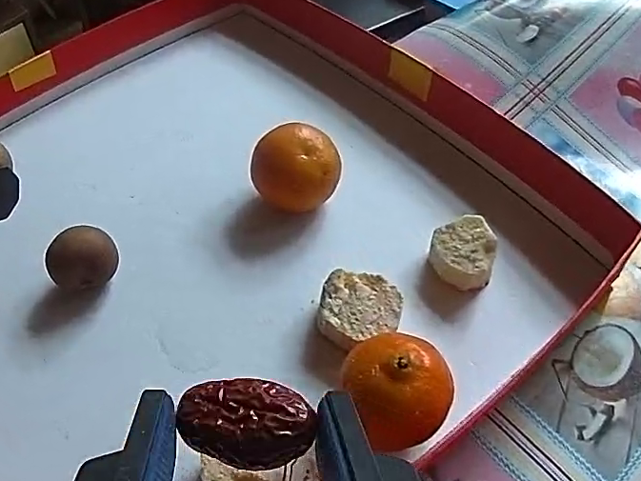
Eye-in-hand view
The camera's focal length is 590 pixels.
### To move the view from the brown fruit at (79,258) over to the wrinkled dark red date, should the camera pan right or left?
right

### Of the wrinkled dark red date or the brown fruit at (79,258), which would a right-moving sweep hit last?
the wrinkled dark red date

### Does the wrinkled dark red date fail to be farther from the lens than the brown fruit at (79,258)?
yes

